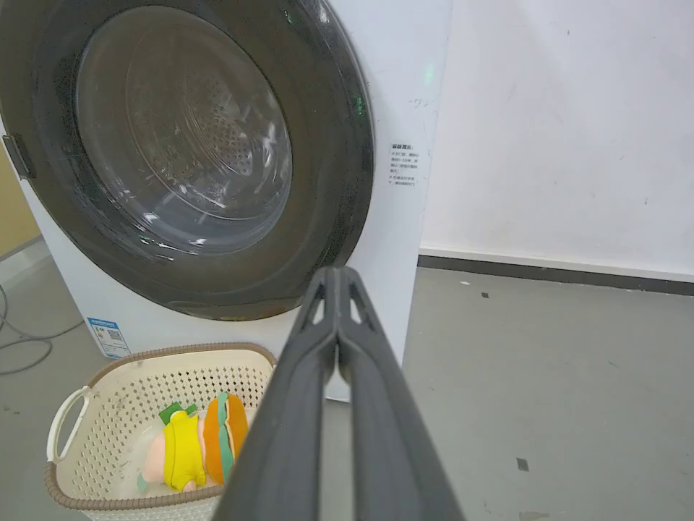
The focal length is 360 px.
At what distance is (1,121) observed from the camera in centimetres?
44.6

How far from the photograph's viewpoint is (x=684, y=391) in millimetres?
703

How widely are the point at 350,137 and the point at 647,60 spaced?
0.753 metres

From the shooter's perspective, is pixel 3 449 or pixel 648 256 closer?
pixel 3 449

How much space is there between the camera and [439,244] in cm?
100.8

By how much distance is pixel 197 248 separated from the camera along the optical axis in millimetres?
519

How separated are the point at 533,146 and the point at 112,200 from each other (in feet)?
2.817

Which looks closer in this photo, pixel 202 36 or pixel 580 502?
pixel 202 36

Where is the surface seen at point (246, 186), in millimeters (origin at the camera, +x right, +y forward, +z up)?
(-141, 488, 103)

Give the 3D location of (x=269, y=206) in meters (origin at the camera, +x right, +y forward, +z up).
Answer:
(-0.107, 0.484, 0.074)

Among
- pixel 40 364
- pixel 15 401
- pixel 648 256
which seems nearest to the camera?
pixel 15 401

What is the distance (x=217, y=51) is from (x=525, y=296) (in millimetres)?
903

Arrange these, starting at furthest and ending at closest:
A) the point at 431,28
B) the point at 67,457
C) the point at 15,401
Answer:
the point at 15,401 → the point at 67,457 → the point at 431,28

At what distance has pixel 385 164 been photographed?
1.296 ft

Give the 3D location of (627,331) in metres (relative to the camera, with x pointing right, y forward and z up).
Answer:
(0.658, 0.846, -0.166)

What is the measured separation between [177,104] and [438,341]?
0.684 m

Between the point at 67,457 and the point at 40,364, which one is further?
the point at 40,364

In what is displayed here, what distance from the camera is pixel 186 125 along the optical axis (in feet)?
1.509

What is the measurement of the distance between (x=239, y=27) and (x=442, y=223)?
748 millimetres

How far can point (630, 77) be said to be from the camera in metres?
0.724

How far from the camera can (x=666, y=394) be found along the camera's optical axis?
0.696 m

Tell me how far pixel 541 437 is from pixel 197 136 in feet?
2.414

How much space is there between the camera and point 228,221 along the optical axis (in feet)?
1.691
